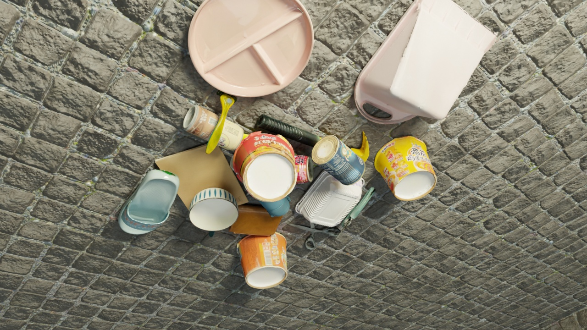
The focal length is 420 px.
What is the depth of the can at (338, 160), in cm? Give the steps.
Edges: (316, 142), (361, 177)
Physical size across the line of sight ≈ 13.0 cm
Size in pixels = √((361 − 316)² + (177 − 142)²) = 57 px
Distance from the camera = focal length × physical size / size in pixels = 420 × 13.0 / 57 = 95.8 cm
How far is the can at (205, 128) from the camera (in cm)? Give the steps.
Edges: (185, 115), (241, 140)
Physical size across the line of sight ≈ 12.9 cm
Size in pixels = √((241 − 185)² + (140 − 115)²) = 61 px
Distance from the camera = focal length × physical size / size in pixels = 420 × 12.9 / 61 = 88.8 cm
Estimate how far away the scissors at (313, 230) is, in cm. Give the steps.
Edges: (288, 224), (341, 231)
Physical size across the line of sight ≈ 15.7 cm
Size in pixels = √((341 − 288)² + (231 − 224)²) = 53 px
Distance from the camera = focal length × physical size / size in pixels = 420 × 15.7 / 53 = 124.4 cm
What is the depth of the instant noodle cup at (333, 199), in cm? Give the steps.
Edges: (360, 178), (324, 226)
Physical size across the line of sight ≈ 15.9 cm
Size in pixels = √((360 − 324)² + (226 − 178)²) = 60 px
Distance from the camera = focal length × physical size / size in pixels = 420 × 15.9 / 60 = 111.3 cm
